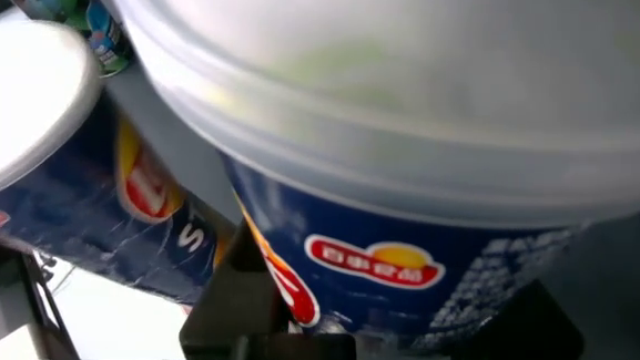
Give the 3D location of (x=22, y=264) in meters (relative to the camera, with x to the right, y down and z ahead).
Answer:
(-0.369, 0.105, 0.459)

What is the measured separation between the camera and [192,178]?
33.3 cm

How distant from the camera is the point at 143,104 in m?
0.39

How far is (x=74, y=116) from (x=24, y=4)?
13.89 inches

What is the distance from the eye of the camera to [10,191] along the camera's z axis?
0.279ft

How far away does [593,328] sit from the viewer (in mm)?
226

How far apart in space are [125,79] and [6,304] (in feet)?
0.97

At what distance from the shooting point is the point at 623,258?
0.24m

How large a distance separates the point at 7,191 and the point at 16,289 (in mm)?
477

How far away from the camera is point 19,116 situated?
86mm

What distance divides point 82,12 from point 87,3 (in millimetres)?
10

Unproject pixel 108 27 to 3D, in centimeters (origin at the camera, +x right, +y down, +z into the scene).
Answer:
(-22.3, -16.1, 38.5)

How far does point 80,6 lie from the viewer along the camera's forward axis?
355 mm

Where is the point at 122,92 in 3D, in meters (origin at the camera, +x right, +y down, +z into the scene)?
(-0.217, -0.096, 0.402)

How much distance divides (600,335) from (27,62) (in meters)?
0.31

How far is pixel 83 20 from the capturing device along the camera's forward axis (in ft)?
1.19

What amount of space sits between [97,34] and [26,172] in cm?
36.6

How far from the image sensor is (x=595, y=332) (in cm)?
22.5
